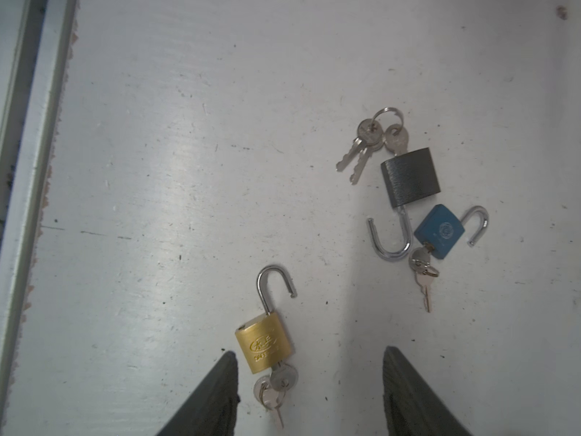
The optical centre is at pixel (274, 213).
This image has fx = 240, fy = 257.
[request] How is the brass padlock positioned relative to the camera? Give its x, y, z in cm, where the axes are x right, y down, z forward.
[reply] (-2.3, 5.4, 13.5)
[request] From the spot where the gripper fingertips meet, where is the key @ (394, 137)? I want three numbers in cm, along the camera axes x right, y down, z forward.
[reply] (6.1, -10.8, 6.3)
